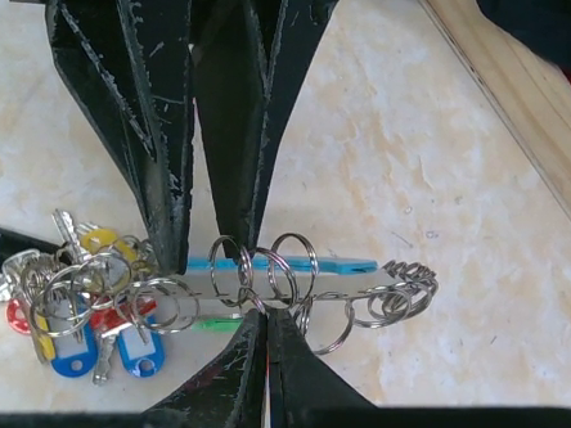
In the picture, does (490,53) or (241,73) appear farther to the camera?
(490,53)

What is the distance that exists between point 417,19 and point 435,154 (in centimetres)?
10.5

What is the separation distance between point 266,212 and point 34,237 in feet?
0.43

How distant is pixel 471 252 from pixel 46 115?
0.961 ft

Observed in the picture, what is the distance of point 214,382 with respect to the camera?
0.289 ft

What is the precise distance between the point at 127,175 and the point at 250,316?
62mm

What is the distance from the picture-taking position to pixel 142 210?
0.520 ft

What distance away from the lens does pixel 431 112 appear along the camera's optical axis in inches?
14.88

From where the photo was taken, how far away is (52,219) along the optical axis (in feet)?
0.87

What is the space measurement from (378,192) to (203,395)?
0.28m

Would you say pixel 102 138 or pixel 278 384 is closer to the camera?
pixel 278 384

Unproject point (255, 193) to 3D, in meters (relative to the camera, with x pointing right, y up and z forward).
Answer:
(-0.009, 0.006, 0.147)

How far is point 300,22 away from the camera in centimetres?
12.8

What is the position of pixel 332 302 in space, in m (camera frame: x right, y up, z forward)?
(0.030, -0.057, 0.320)

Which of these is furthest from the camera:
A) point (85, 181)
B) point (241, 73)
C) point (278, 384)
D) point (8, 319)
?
point (85, 181)

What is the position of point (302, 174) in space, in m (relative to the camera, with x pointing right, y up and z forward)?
(0.011, 0.025, 0.327)

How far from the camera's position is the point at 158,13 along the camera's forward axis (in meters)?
0.11

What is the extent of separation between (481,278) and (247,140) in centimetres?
28.3

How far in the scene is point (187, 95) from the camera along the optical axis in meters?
0.12

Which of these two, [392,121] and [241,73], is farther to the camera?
[392,121]

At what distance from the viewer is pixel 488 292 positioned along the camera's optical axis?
36.8 cm

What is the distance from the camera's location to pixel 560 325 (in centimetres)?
39.0

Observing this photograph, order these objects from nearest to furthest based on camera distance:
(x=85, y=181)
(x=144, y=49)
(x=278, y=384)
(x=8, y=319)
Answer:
(x=278, y=384)
(x=144, y=49)
(x=8, y=319)
(x=85, y=181)
